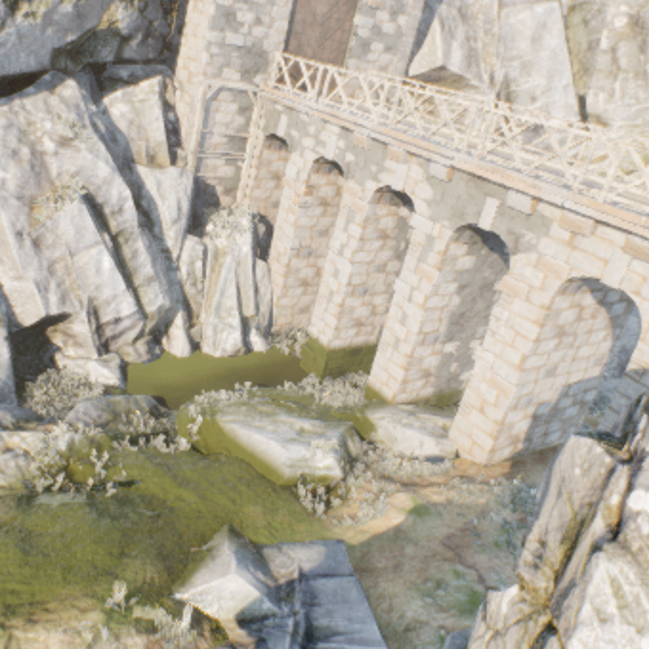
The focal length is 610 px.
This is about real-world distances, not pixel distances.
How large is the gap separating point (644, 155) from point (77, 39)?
22.9m

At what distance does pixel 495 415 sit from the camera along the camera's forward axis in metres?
15.0

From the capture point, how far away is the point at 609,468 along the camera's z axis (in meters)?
4.28

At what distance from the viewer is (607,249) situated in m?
12.5

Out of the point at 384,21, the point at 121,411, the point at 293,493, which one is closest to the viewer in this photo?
the point at 293,493

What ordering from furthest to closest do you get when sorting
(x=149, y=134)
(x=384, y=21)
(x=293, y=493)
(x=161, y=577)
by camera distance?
(x=384, y=21) → (x=149, y=134) → (x=293, y=493) → (x=161, y=577)

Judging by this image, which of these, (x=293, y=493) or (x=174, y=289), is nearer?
(x=293, y=493)

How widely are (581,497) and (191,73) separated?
1916cm

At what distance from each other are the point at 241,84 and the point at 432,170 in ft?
27.8

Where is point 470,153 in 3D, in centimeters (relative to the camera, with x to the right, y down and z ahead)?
(351, -426, 1516)

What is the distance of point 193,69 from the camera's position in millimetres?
19626

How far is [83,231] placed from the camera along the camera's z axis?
16682mm

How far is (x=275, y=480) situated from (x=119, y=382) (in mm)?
6397

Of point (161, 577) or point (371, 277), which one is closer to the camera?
point (161, 577)

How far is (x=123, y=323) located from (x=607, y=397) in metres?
16.1

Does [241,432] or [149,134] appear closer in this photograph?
[241,432]

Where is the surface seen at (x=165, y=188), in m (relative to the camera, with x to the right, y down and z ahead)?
(-5.28, -4.50, 19.21)

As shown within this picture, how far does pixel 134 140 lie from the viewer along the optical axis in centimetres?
1917

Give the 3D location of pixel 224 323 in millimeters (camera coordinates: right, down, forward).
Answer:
(-3426, -90, 20197)

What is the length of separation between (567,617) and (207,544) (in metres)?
9.18

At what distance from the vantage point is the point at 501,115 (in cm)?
1370

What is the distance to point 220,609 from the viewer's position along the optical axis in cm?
1047

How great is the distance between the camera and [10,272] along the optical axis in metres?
15.9
